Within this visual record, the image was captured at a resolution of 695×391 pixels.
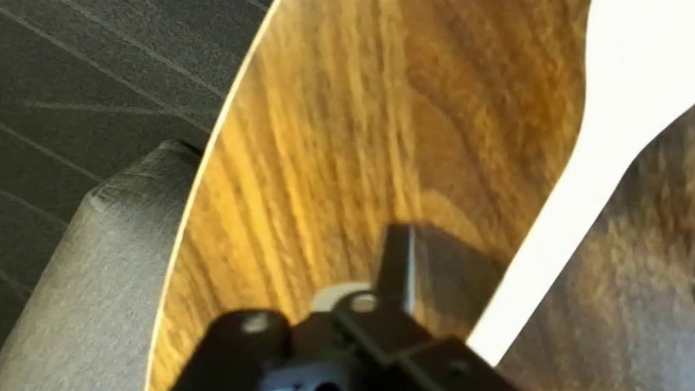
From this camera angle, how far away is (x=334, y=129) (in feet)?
0.52

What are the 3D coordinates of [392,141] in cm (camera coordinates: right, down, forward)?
(1.1, -1.3, 15.9)

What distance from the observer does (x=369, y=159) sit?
0.16m

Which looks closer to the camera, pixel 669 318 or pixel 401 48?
pixel 401 48

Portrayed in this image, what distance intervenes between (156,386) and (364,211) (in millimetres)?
86

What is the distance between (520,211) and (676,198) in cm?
4.0

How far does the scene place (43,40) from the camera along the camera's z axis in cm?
130.3

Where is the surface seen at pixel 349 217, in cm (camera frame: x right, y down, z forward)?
(0.1, 0.6, 16.8)

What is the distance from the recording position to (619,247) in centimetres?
16.3

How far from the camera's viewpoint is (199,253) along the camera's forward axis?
178 millimetres

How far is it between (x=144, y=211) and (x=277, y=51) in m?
0.94

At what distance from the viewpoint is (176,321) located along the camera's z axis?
0.19m

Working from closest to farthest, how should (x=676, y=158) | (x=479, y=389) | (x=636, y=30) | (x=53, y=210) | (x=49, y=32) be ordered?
(x=479, y=389) → (x=636, y=30) → (x=676, y=158) → (x=49, y=32) → (x=53, y=210)

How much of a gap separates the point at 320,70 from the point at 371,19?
17 millimetres

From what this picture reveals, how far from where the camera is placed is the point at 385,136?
0.16m

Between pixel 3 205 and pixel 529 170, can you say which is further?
pixel 3 205

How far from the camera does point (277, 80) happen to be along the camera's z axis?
15.6cm

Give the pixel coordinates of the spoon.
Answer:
(670, 29)
